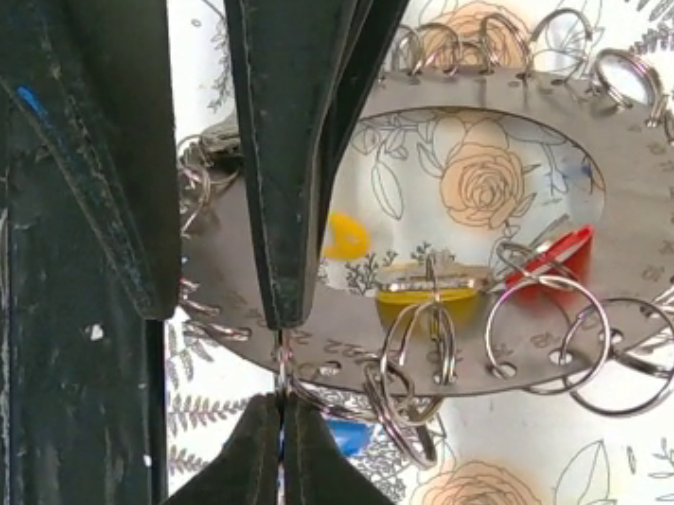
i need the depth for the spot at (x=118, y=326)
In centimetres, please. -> 27.4
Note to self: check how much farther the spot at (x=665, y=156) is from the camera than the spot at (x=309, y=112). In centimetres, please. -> 10.9
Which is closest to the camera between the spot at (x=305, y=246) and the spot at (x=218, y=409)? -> spot at (x=305, y=246)
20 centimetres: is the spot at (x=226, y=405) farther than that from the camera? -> yes
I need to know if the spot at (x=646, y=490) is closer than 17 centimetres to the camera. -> no
